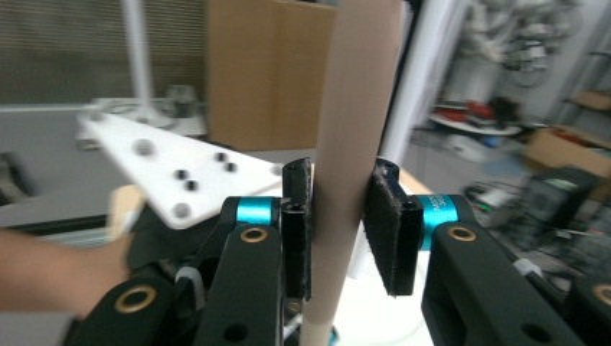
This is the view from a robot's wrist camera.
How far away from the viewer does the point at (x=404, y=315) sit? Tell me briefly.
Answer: The camera is separated from the point at (x=404, y=315) by 0.37 meters.
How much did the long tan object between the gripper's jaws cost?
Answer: The photo doesn't show its price, so I can't tell.
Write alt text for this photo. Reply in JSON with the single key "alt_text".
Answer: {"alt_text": "Two black gripper jaws hold a long tan object upright in a blurry, cluttered workspace."}
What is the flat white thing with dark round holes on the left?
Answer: A white plate or panel with holes
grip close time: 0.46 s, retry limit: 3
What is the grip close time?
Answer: 0.46 s
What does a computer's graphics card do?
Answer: It processes and draws the images that are shown on the screen.
